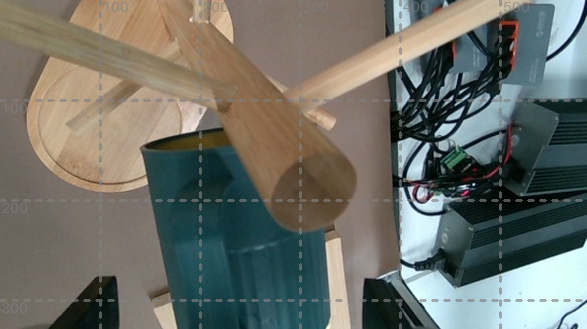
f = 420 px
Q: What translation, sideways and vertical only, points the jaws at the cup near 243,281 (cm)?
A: right by 0.2 cm, up by 1.2 cm
